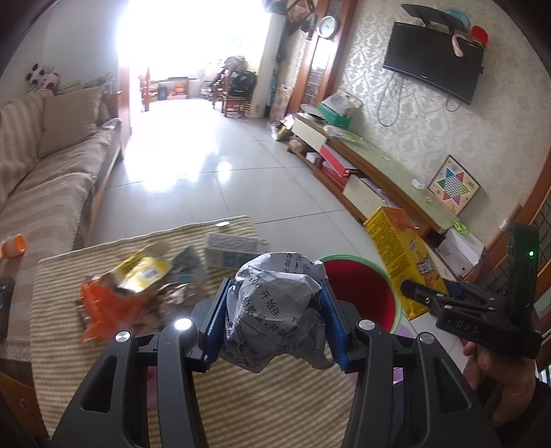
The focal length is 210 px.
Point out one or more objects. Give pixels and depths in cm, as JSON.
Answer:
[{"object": "crumpled paper ball", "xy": [277, 309], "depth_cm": 8.6}, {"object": "red bin", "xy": [361, 293], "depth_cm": 51.6}, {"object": "table", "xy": [240, 395], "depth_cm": 22.2}]

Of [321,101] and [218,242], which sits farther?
[321,101]

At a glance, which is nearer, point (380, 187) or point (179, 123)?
point (380, 187)

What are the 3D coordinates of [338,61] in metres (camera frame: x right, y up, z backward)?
(0.602, 1.643, -1.485)

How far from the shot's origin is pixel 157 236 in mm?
387

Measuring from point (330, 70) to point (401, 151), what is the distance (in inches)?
42.64

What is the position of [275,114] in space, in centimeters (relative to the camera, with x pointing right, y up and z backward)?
(-0.4, 162.2, -261.4)

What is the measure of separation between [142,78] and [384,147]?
339.9 centimetres

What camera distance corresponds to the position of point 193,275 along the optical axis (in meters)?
0.32

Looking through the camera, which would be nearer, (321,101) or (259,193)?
(259,193)

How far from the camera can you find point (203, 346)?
0.07 metres

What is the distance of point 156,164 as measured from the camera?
4.606 feet

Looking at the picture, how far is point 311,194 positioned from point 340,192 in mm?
212

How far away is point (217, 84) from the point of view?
2.64 meters

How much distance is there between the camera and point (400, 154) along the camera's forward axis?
131.0cm

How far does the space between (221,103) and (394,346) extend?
363.7 cm

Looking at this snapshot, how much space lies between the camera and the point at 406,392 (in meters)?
0.05

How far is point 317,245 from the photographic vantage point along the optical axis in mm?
1122
